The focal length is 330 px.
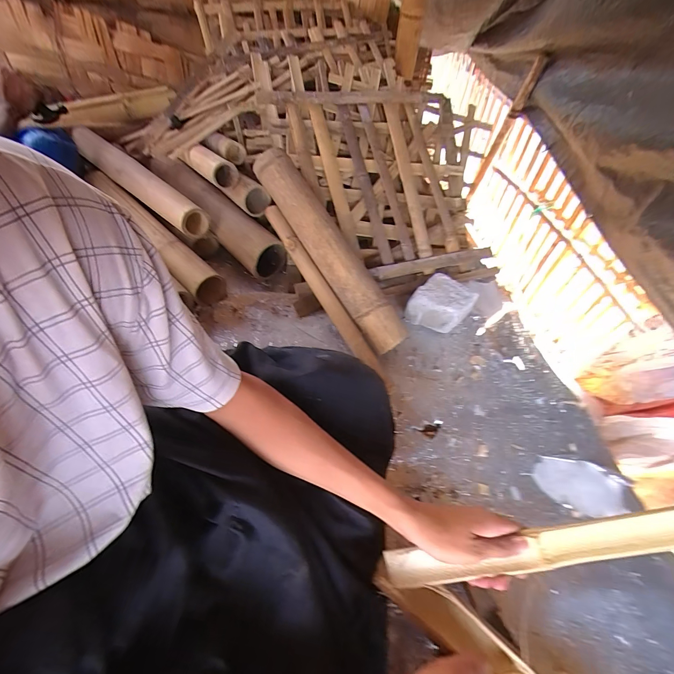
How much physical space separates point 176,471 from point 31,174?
306mm

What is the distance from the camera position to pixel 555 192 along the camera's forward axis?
160.6 centimetres

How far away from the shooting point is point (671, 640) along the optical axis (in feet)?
1.569

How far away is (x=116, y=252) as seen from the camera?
0.783 ft

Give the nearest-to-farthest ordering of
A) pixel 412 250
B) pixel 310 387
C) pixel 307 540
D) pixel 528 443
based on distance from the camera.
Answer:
pixel 307 540 < pixel 310 387 < pixel 528 443 < pixel 412 250

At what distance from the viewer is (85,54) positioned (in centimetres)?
106.0

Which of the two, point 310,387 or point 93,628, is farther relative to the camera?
point 310,387

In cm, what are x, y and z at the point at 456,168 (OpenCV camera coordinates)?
(34.0, -47.7, 94.6)

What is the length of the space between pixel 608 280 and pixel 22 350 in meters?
1.723

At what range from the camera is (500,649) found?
39.9 centimetres

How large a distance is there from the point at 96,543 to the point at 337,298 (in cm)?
54.8

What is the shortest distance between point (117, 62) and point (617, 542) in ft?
5.468

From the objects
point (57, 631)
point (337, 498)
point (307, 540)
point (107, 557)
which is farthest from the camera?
point (337, 498)

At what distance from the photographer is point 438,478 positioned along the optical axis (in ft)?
1.960

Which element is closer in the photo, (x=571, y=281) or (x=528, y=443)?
(x=528, y=443)

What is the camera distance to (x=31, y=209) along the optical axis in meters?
0.191

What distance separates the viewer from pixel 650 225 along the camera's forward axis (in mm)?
981

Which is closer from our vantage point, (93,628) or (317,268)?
(93,628)

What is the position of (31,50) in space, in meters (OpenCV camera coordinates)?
(-0.978, -0.917, 1.068)

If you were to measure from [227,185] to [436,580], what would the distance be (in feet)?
2.910

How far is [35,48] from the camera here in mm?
1066

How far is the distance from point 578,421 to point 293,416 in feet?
2.049

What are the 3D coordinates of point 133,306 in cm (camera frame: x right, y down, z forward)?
(-16.0, -2.4, 26.4)
